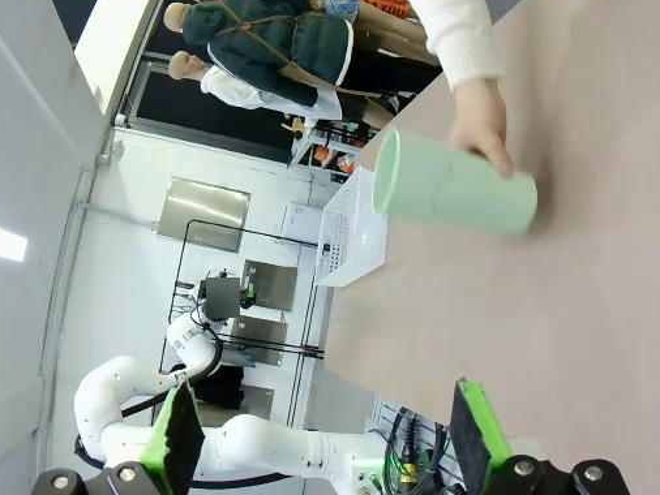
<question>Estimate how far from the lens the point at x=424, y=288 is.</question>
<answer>It's roughly 73.4 cm from the lens.</answer>
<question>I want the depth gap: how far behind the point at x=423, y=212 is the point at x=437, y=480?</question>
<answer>That's about 32.7 cm.</answer>
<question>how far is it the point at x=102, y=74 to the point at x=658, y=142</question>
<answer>Roughly 404.8 cm in a straight line.</answer>
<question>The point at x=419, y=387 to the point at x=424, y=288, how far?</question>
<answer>approx 15.5 cm</answer>
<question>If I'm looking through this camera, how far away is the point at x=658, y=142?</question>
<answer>Somewhere near 33.5 cm.</answer>
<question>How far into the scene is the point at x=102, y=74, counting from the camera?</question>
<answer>Close to 346.6 cm.</answer>
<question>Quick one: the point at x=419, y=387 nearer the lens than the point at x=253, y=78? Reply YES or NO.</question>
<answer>YES</answer>
